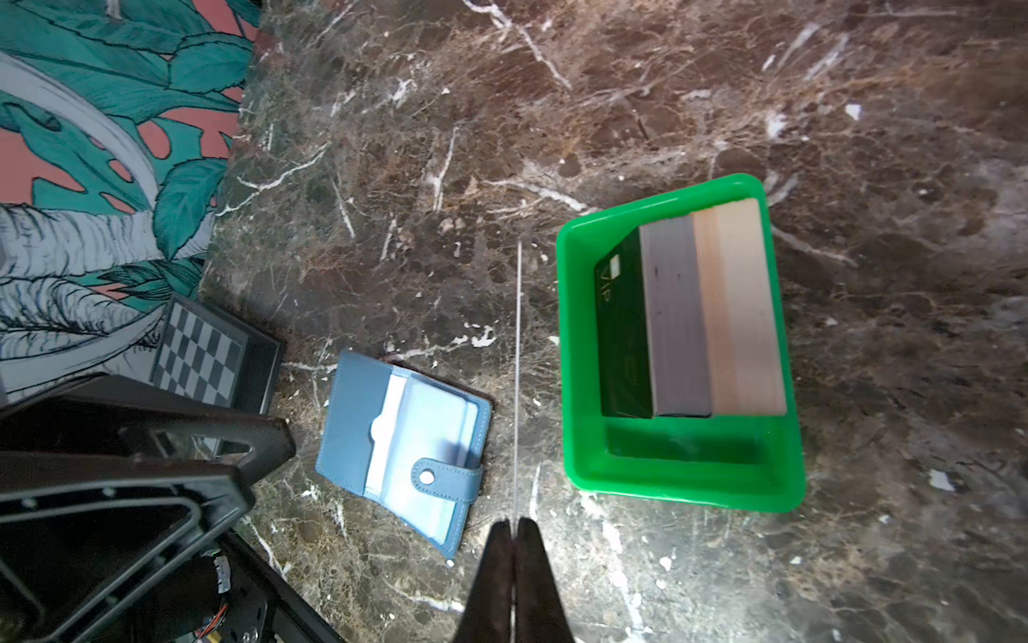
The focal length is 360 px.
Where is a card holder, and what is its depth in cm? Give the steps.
Pixel: (403, 445)
Opposite edges: (382, 506), (425, 376)
Span in the image = sqrt((425 - 382)^2 + (506 - 376)^2) = 137 px
Real span: about 10.3 cm
Distance = focal length * real span / span in the image = 360 * 10.3 / 137 = 27.1 cm
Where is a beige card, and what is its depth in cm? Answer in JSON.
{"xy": [739, 311], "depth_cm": 14.9}
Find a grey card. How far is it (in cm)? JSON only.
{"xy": [676, 323], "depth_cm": 16.0}
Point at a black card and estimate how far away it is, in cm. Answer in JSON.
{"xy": [622, 334], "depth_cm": 18.4}
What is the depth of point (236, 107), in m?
0.612
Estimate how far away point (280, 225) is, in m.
0.451
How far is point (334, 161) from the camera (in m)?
0.406
